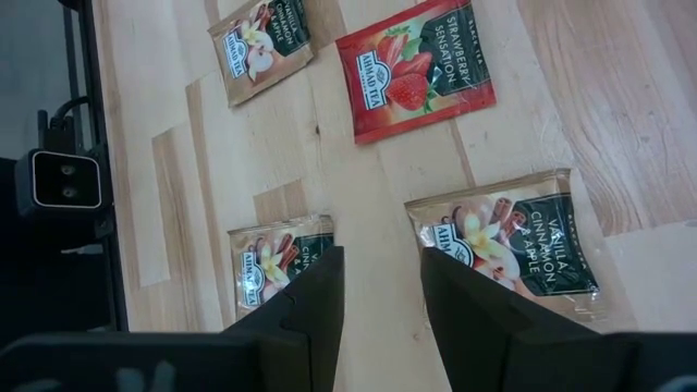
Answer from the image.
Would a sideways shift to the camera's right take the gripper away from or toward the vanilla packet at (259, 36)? away from
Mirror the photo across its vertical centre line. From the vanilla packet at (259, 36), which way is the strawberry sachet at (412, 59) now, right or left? left
